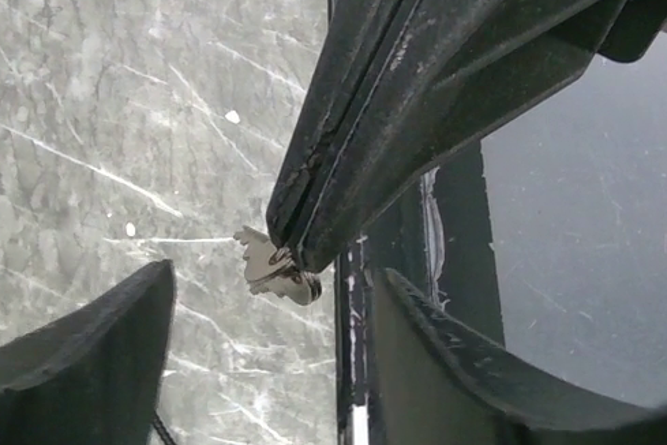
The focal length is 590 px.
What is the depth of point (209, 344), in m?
0.355
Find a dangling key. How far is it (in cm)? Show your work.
Position in the image: (272, 275)
Edge pixels: (244, 251), (308, 303)
Apparent span = √((308 − 244)² + (303 − 251)²) = 82 px
True span ≈ 1.7 cm
Depth = focal length × true span ÷ apparent span = 590 × 1.7 ÷ 82 = 12.2 cm
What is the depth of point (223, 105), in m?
0.409
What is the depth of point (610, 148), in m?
0.513
